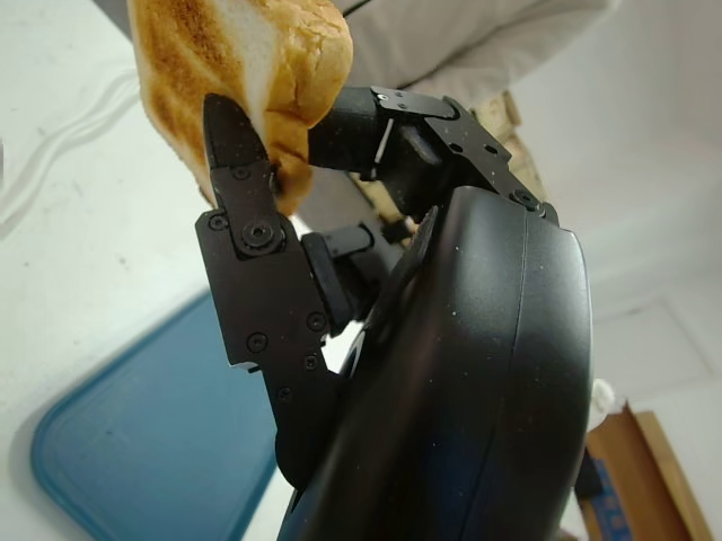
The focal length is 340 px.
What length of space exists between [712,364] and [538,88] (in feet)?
8.320

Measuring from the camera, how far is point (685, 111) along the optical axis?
2592mm

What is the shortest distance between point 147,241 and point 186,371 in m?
0.128

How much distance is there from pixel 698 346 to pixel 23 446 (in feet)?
12.996

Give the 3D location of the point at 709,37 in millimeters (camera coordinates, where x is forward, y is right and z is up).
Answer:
(2280, 2561, 1639)

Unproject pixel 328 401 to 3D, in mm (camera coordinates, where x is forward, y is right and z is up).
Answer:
(66, -4, -26)

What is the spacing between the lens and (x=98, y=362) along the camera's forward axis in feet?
0.794

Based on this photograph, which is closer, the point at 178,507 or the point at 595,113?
the point at 178,507

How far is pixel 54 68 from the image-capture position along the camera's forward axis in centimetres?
32.8

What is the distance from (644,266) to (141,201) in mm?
4039

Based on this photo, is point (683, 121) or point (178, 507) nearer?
point (178, 507)

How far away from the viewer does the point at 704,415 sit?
2394 millimetres

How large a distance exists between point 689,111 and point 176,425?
386.5cm

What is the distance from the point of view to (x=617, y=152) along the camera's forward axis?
278.9cm

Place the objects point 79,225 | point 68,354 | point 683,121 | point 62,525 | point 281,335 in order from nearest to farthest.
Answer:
point 281,335
point 62,525
point 68,354
point 79,225
point 683,121

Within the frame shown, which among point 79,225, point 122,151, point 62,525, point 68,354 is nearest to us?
point 62,525

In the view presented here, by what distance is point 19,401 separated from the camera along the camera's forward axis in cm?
19.5

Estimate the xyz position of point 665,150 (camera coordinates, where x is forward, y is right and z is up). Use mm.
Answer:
(2725, 2562, 948)

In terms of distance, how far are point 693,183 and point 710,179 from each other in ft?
0.410

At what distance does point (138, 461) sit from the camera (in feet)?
0.757

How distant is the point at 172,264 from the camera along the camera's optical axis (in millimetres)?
329

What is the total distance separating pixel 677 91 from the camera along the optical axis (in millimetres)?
2538
